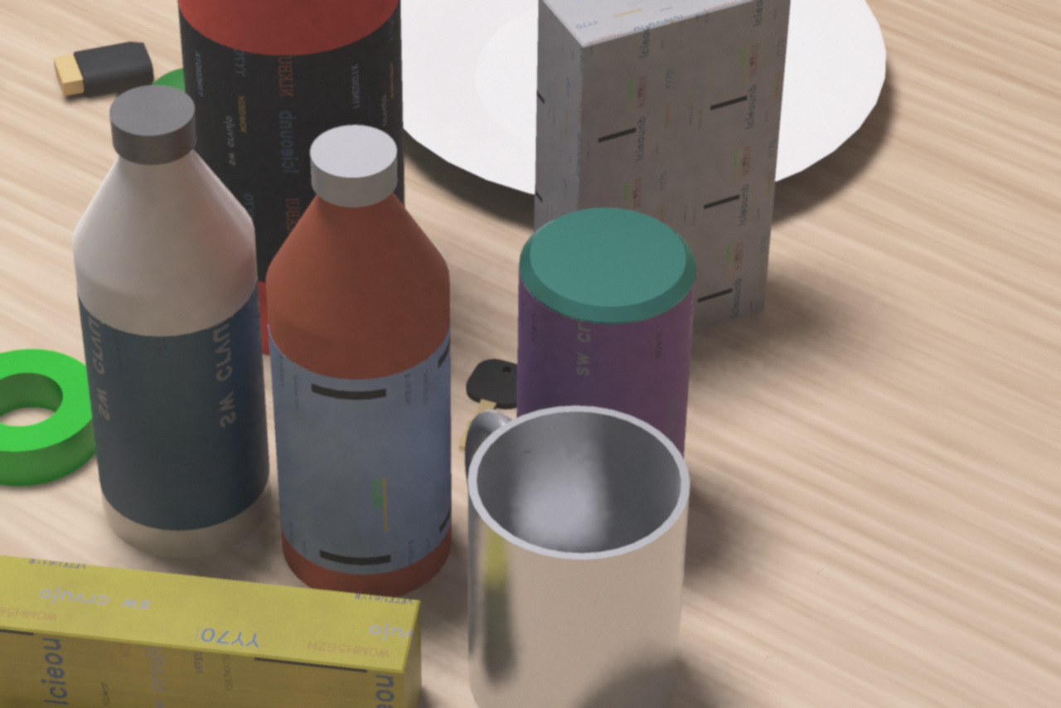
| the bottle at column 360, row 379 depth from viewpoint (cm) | 103.3 |
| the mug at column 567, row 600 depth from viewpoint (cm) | 100.0 |
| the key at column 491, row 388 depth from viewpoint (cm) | 119.6 |
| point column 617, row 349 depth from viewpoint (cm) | 106.1 |
